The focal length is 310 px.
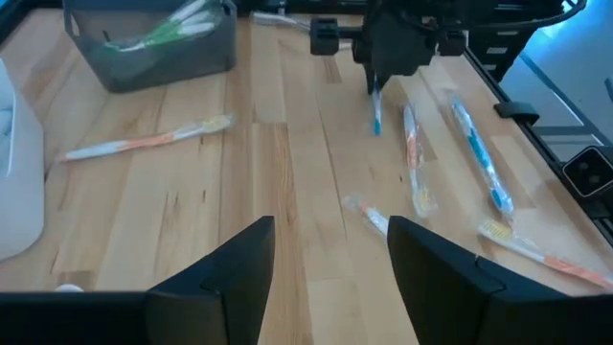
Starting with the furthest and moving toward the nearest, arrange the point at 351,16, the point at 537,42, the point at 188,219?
the point at 537,42
the point at 351,16
the point at 188,219

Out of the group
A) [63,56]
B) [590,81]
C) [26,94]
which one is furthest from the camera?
[590,81]

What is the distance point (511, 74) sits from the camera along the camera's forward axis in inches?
82.48

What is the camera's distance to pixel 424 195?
1.107 feet

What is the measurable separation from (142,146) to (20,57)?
0.269 m

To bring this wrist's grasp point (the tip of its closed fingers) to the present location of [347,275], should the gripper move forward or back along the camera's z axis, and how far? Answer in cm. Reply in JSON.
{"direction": "forward", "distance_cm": 16.7}

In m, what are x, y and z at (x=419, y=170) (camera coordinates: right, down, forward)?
(0.129, -0.006, 0.361)

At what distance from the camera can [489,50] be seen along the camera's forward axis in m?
0.681

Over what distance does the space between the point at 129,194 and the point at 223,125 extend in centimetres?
12.5

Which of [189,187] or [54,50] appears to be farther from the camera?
[54,50]

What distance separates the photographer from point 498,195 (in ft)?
1.088

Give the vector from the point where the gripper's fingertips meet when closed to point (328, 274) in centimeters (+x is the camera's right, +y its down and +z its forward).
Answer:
(0.7, 6.9, 16.6)

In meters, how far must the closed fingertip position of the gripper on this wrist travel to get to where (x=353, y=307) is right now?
0.179

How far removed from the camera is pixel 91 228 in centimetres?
28.4

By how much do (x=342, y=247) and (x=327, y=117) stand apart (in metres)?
0.182

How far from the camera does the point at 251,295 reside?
0.073 meters

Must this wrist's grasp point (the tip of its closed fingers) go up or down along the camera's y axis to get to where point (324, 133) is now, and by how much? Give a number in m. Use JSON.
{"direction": "up", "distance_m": 0.071}

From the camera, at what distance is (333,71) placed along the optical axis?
47.2 centimetres

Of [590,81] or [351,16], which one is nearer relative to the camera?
[351,16]

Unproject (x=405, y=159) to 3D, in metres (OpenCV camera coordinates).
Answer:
(0.116, -0.019, 0.371)

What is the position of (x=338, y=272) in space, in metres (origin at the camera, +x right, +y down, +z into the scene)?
(0.027, 0.087, 0.278)

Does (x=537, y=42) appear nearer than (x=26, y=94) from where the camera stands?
No

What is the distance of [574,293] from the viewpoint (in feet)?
0.927

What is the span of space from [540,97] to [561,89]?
0.229m

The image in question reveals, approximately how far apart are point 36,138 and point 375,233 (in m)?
0.361

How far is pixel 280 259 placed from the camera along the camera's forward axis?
0.281 m

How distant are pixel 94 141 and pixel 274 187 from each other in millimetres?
214
